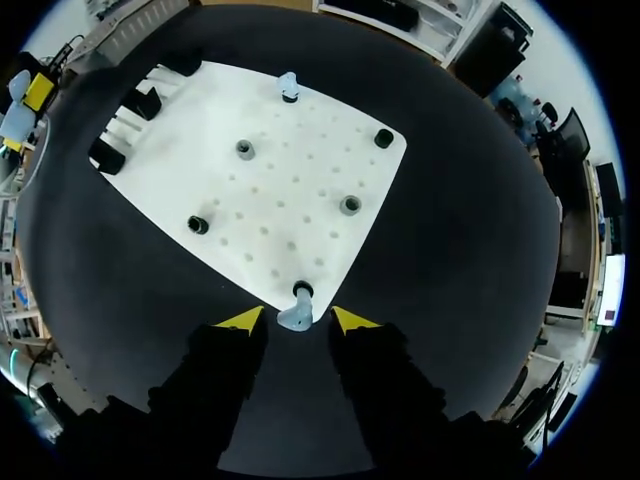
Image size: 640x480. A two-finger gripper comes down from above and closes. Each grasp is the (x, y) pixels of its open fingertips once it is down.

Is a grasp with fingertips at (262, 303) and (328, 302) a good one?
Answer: Yes

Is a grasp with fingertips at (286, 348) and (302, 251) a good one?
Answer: Yes

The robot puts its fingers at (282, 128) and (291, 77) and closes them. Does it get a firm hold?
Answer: Yes

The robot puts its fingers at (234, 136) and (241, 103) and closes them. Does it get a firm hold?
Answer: No

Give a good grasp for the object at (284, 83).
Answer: [[262, 108], [311, 88]]

